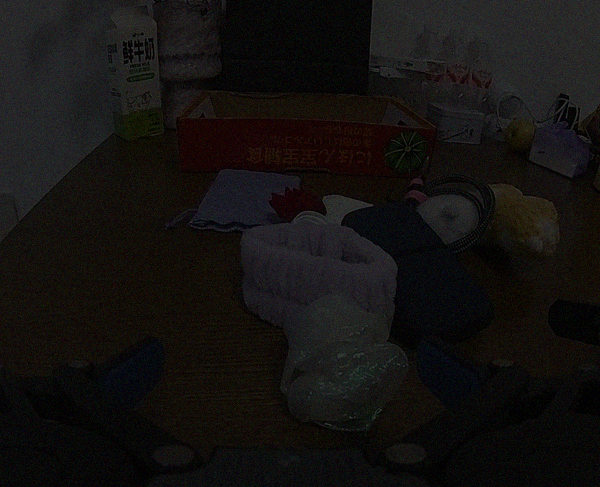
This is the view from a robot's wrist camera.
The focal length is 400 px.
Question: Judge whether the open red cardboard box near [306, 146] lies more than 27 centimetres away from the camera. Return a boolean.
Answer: True

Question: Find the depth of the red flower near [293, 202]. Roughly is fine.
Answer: The depth is 34 centimetres.

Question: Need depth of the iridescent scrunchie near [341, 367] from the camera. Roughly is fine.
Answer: It's about 17 centimetres away.

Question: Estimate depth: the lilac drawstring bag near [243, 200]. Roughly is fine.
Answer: Roughly 41 centimetres.

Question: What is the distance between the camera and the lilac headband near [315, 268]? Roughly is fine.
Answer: Close to 23 centimetres.

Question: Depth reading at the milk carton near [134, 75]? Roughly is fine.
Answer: Estimated at 58 centimetres.

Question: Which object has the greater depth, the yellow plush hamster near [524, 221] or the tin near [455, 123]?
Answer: That would be the tin.

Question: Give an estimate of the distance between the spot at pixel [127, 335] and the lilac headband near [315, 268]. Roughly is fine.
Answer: My estimate is 13 centimetres.

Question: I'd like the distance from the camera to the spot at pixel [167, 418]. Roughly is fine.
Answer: It's 19 centimetres away.

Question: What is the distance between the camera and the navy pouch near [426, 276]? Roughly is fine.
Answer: The camera is 26 centimetres from the navy pouch near [426, 276].

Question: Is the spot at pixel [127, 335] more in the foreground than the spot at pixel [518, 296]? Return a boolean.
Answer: True

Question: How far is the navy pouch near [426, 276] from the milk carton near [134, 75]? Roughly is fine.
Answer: Just about 57 centimetres.

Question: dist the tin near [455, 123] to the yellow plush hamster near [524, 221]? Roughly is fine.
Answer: That's roughly 47 centimetres.

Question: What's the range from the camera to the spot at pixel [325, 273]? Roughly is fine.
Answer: 22 centimetres or so.

